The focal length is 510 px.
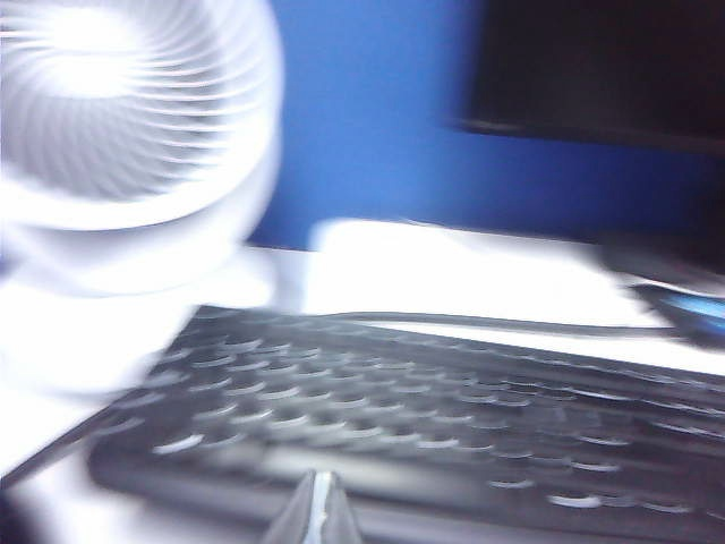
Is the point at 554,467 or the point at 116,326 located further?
the point at 116,326

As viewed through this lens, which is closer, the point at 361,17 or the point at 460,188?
the point at 361,17

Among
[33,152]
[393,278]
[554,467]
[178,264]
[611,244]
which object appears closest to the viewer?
[554,467]

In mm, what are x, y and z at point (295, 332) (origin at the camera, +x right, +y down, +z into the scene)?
(-48, 37, 321)

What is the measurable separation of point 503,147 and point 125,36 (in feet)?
1.15

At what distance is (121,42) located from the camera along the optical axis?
328 mm

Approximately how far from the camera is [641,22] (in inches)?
14.18

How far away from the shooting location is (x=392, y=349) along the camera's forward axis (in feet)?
1.03

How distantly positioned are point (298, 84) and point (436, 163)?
158mm

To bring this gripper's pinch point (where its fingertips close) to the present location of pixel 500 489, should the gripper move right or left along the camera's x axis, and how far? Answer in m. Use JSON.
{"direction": "right", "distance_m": 0.067}

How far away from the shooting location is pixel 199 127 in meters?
0.35

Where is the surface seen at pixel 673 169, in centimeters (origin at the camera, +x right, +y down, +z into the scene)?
(30.8, -10.6, 52.9)

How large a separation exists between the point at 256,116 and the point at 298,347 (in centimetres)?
15.6

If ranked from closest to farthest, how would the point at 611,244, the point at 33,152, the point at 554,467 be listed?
the point at 554,467
the point at 33,152
the point at 611,244

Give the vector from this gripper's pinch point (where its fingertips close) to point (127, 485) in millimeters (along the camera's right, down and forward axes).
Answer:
(-93, 51, 121)

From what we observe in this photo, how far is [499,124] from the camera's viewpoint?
0.40 meters

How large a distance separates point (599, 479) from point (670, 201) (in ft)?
1.35

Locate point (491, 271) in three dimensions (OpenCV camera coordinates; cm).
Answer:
(11.2, -0.1, 48.7)

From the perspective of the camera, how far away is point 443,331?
385 millimetres

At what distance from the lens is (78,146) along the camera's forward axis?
13.03 inches

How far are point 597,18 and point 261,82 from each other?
23.6 cm

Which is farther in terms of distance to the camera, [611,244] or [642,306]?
[611,244]

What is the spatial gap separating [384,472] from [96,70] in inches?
11.82

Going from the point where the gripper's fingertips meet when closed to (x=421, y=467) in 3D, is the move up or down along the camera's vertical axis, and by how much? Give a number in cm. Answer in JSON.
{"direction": "down", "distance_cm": 5.1}

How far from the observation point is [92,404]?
33.1 cm

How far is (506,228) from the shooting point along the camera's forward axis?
0.57 m

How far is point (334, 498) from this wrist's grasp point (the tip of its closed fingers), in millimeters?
7
